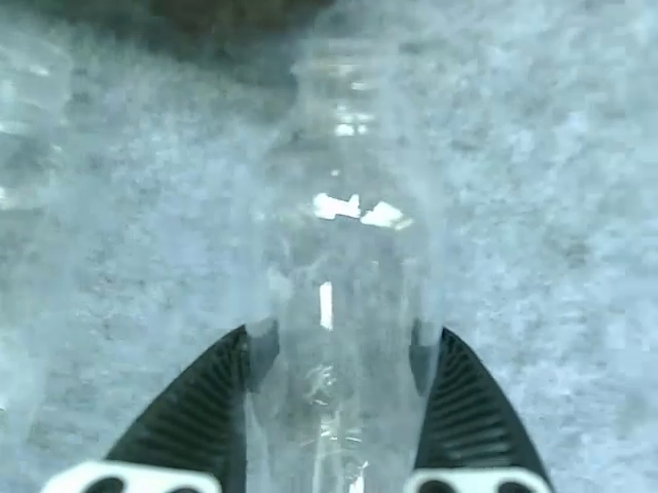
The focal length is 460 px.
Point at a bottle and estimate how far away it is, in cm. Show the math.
Pixel: (355, 172)
Edges: (265, 262), (429, 269)
Size in pixels = sqrt((429 - 265)^2 + (269 - 262)^2) = 164 px
True size ≈ 4.1 cm
Distance from the camera = focal length * true size / size in pixels = 460 * 4.1 / 164 = 11.5 cm
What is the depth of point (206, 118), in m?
0.104
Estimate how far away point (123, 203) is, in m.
0.112
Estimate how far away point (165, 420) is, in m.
0.084
